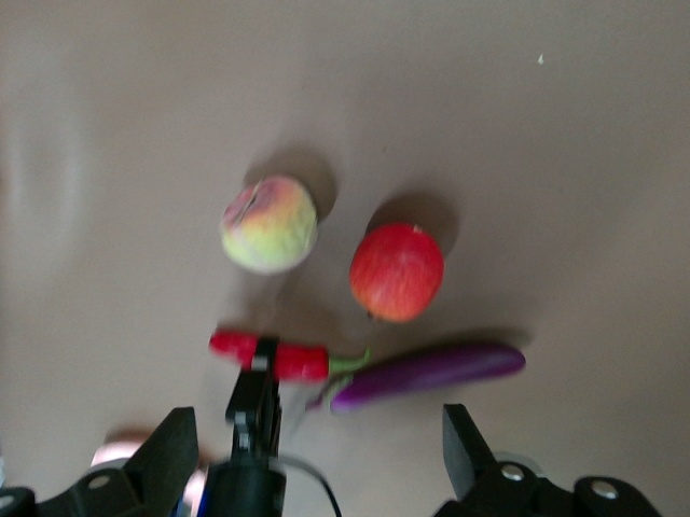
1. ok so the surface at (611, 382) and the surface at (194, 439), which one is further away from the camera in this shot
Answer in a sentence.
Between the surface at (611, 382) and the surface at (194, 439), the object deeper in the scene is the surface at (611, 382).
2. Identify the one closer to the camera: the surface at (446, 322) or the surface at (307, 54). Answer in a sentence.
Comparing the surface at (446, 322) and the surface at (307, 54), the smaller distance from the camera belongs to the surface at (307, 54).
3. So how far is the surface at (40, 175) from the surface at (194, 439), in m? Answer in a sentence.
A straight line from the surface at (40, 175) to the surface at (194, 439) would be 0.348 metres long.
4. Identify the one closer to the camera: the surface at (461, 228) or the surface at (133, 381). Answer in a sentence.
Of the surface at (461, 228) and the surface at (133, 381), the one in front from the camera's view is the surface at (461, 228).
